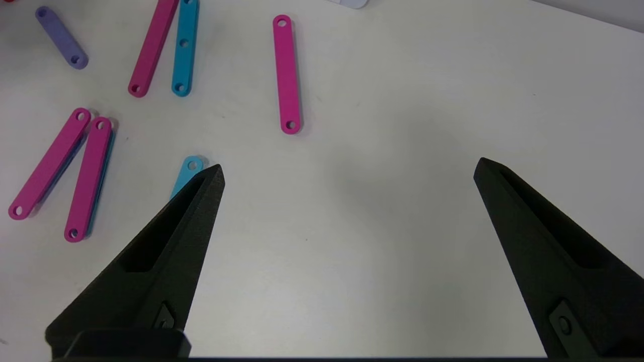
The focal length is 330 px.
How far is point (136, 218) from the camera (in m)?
0.332
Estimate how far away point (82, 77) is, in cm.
36.0
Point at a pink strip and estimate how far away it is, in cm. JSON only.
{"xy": [70, 134], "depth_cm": 33.8}
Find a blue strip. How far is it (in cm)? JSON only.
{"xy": [184, 28], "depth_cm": 35.4}
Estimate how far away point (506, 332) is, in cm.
30.2
